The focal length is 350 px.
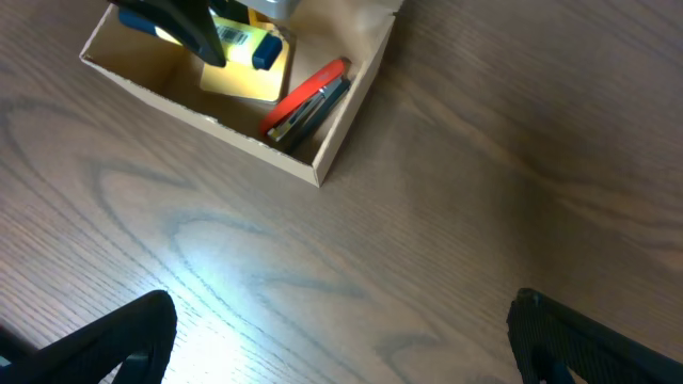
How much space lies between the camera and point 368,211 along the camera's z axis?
0.34 m

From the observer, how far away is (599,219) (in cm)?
34.4

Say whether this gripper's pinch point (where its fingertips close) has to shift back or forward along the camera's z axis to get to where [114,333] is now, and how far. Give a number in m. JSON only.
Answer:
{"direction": "back", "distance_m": 0.023}

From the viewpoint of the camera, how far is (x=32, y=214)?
1.077 ft

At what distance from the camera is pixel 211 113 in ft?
1.12

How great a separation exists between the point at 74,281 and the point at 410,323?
1.047 ft

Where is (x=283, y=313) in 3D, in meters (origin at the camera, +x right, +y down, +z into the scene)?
(-0.052, 0.115, 0.325)

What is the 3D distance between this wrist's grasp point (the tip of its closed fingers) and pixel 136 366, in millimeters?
51

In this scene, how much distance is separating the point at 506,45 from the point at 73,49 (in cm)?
44.8

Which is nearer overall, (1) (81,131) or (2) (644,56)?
(1) (81,131)

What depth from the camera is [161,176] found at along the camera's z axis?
336 millimetres

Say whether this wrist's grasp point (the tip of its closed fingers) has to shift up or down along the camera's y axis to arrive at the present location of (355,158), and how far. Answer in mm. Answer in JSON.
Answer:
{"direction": "up", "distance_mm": 67}

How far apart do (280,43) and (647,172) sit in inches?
15.19

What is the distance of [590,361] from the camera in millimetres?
64

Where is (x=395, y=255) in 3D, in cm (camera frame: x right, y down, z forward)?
(5.5, 6.3, 33.4)

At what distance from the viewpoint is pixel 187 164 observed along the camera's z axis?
13.32 inches

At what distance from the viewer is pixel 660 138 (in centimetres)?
35.6

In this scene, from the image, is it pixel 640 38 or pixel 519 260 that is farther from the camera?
pixel 640 38

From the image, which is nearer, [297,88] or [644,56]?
[297,88]

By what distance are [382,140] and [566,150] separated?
7.45 inches

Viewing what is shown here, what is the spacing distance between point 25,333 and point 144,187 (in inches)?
6.63

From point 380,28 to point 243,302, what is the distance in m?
0.27

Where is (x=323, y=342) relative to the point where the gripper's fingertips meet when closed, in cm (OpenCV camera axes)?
(-1.3, 10.8, 22.8)

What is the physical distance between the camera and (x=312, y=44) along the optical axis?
1.151 ft

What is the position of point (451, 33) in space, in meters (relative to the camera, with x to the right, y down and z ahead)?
(0.120, -0.166, 0.363)
